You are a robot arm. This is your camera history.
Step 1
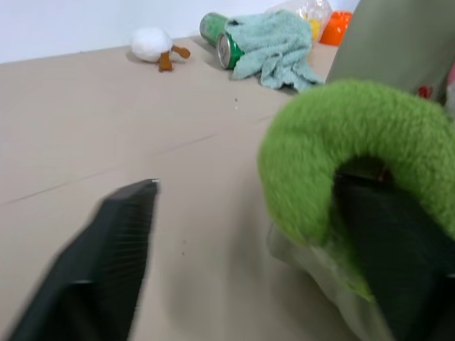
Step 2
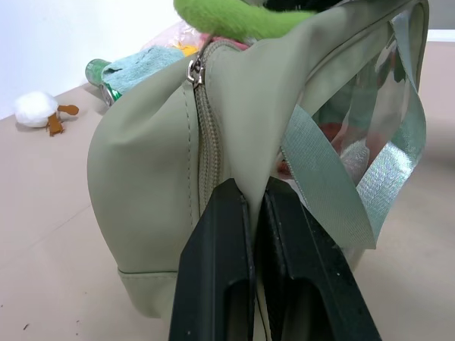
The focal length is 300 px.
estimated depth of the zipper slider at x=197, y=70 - 10.7 centimeters
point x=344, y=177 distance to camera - 11.5 centimeters
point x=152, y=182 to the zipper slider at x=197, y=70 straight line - 4.3 centimeters
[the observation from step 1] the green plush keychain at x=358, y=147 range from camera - 8.1 centimeters
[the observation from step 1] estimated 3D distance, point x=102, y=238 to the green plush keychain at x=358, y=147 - 6.8 centimeters
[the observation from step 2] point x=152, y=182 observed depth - 10.8 centimeters
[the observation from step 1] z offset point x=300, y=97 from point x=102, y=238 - 2.2 centimeters
